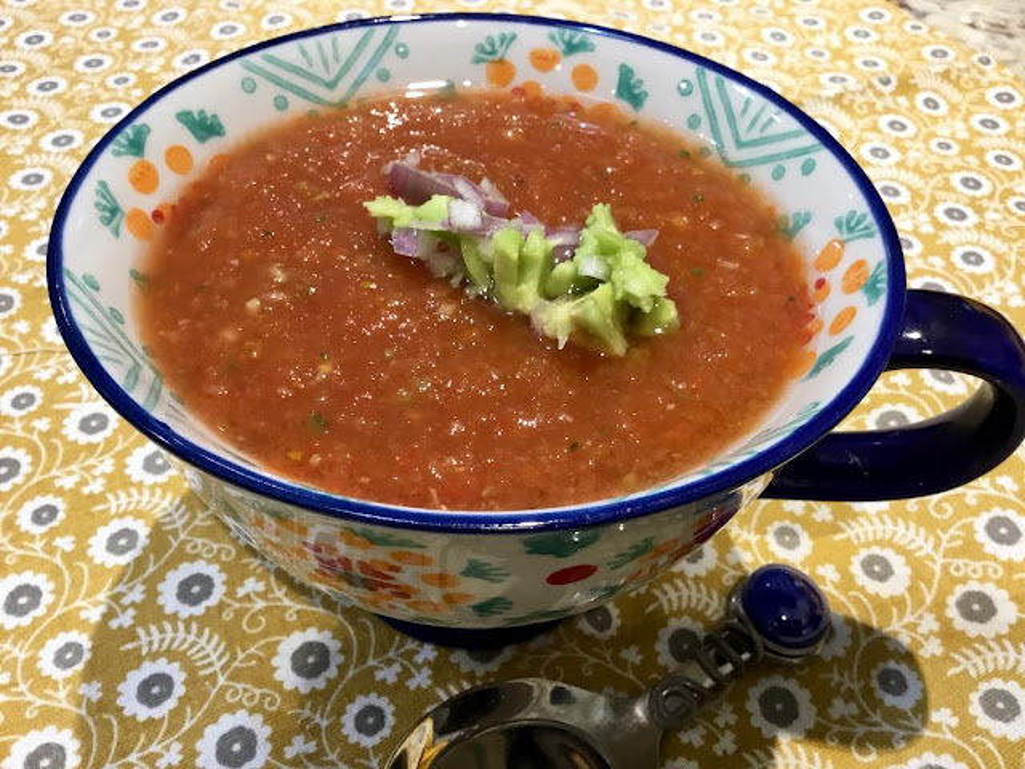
Guess how far the blue spoon handle at pixel (745, 641) is from the lens. Use mm. Just the number.
254

Guess how far the blue bowl rim is from the lens. Use mm. Just the number.
194

Guess how far the surface at (790, 632) is from the lens. Use mm. Just the number.
252

Guess how far the surface at (170, 617) is from the lens. Use mm. Just the number.
263

Guess how far the surface at (466, 418) is from the lens. Use mm. Just the number.
229

Guess how far the surface at (787, 636) is from the lens. Use mm. Just the number.
252

how far between the blue spoon handle at pixel (745, 641) and the blue bowl rim at pixel (489, 519)
Use mm. Just the number.
81

Based on this photo, what's the distance between the surface at (790, 632) and the surface at (787, 636) in mm? Just the number.
1

